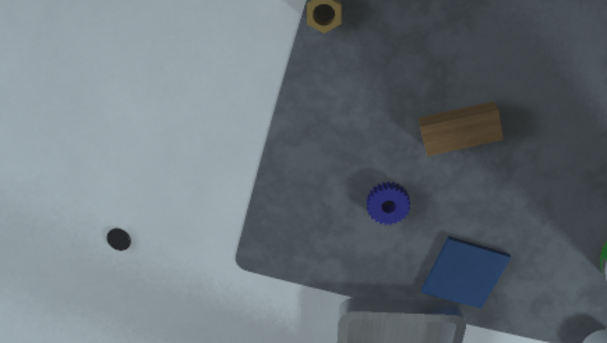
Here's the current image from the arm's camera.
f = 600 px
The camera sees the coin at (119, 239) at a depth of 42 centimeters.
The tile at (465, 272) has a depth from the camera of 41 centimeters.
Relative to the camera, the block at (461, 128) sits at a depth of 35 centimeters.
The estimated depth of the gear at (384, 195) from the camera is 39 centimeters.
